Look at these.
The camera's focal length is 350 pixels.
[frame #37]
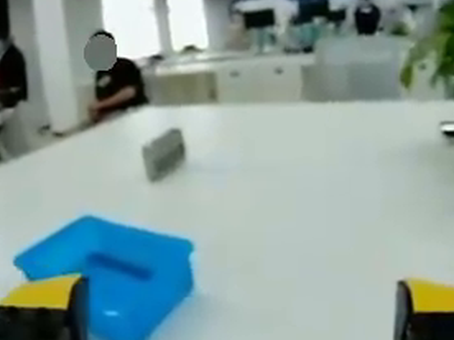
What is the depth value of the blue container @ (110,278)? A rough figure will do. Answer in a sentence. The distance between the lens and the blue container @ (110,278) is 0.4 m.
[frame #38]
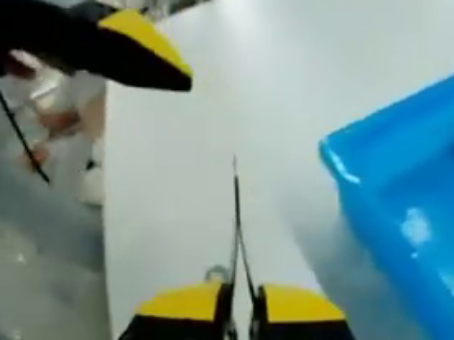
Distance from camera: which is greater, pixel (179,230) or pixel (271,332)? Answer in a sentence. Between pixel (179,230) and pixel (271,332), the greater distance from the camera belongs to pixel (179,230).
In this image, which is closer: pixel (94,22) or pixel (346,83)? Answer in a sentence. Comparing pixel (94,22) with pixel (346,83), the nearer to the camera is pixel (94,22).
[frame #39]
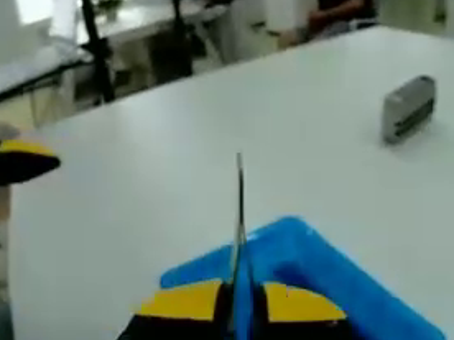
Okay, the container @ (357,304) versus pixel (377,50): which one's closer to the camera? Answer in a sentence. Checking the container @ (357,304) against pixel (377,50), the one with less depth is the container @ (357,304).
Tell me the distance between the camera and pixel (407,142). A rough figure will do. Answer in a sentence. The camera is separated from pixel (407,142) by 0.4 m.
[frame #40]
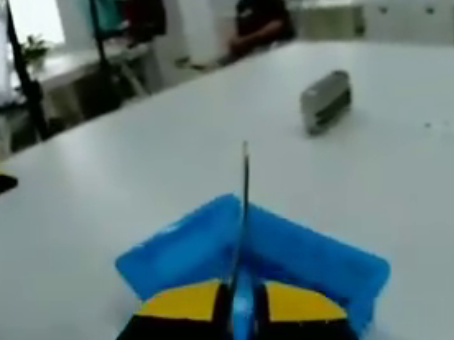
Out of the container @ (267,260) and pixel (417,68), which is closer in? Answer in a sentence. Between the container @ (267,260) and pixel (417,68), the lens is nearest to the container @ (267,260).
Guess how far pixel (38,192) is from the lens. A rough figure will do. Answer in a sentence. By my estimate, pixel (38,192) is 0.5 m from the camera.
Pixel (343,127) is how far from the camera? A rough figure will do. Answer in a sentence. The depth of pixel (343,127) is 0.5 m.
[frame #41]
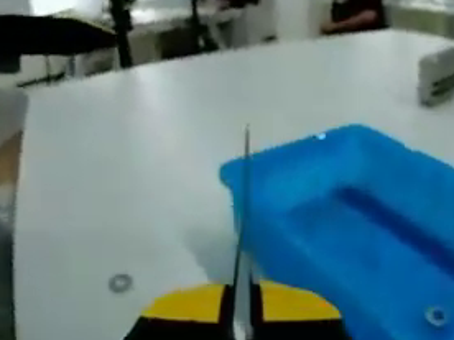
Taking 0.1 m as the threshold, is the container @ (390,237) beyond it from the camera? Yes.
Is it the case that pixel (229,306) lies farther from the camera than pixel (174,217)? No.
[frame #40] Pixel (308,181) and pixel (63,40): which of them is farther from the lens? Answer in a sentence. Checking pixel (308,181) against pixel (63,40), the farther from the camera turns out to be pixel (63,40).
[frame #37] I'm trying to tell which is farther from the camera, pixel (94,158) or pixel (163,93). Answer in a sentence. Between pixel (94,158) and pixel (163,93), the one lying at greater depth is pixel (163,93).
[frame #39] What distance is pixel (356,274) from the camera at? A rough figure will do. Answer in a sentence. In camera coordinates, pixel (356,274) has a depth of 0.2 m.
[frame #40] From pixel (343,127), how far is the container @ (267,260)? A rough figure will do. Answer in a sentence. The vector from pixel (343,127) to the container @ (267,260) has a length of 0.3 m.
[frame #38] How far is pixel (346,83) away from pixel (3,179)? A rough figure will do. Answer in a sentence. The distance separating pixel (346,83) and pixel (3,179) is roughly 0.3 m.
